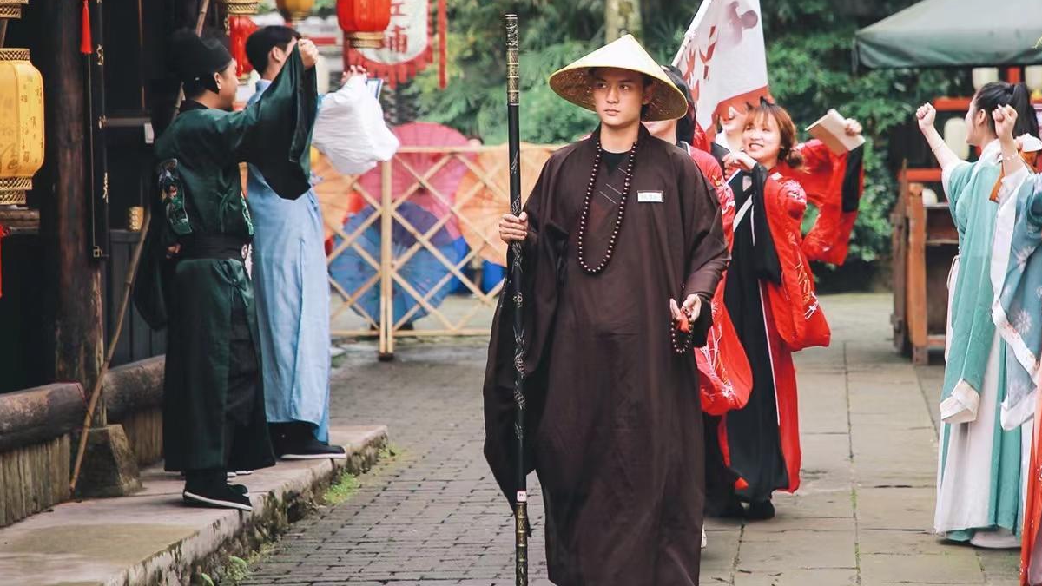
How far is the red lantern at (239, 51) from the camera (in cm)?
1022.7
